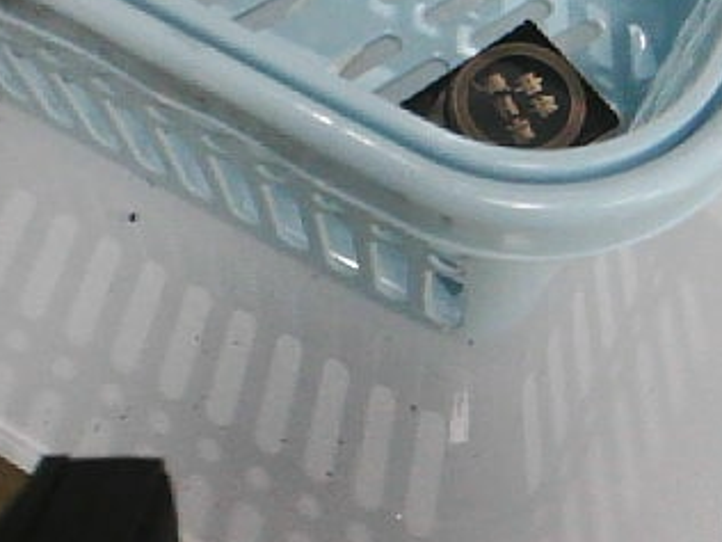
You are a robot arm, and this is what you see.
estimated depth of the point at (542, 211) (meters) = 0.22
the point at (149, 40) vs the point at (23, 275) nearer camera = point at (149, 40)
farther one between the point at (275, 460) and the point at (389, 206) = point at (275, 460)
lens-to-point at (186, 154) distance (meters) = 0.37
viewer distance to the point at (627, 492) (meters) = 0.39
